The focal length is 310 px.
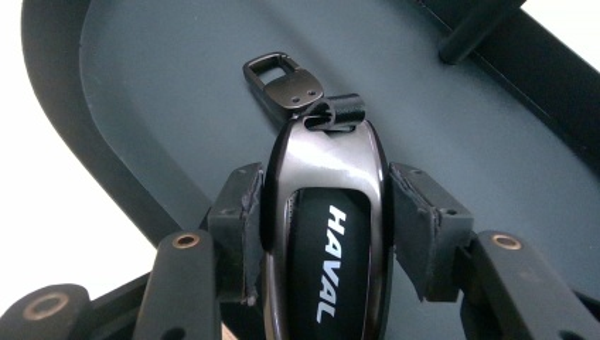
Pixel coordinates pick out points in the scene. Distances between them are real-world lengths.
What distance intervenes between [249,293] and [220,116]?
87 mm

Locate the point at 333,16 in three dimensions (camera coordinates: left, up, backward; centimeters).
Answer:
(-1.6, 7.3, -14.5)

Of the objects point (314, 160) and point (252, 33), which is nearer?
point (314, 160)

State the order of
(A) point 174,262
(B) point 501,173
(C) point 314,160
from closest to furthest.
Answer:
(A) point 174,262 → (C) point 314,160 → (B) point 501,173

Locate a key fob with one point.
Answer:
(324,234)

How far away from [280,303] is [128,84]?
0.402ft

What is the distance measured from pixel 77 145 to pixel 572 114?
211 mm

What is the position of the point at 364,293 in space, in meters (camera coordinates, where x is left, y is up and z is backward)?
(-0.017, -0.033, -0.081)

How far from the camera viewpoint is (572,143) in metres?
0.134

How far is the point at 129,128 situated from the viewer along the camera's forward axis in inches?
5.51

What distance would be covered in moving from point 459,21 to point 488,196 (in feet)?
0.254

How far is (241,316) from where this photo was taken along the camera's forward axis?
0.108m

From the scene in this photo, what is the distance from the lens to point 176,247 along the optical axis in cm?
6.5

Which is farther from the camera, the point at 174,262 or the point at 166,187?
the point at 166,187

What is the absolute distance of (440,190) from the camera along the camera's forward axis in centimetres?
7.8

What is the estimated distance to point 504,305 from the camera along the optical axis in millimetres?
51

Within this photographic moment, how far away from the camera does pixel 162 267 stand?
0.059 metres

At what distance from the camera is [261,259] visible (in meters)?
0.087
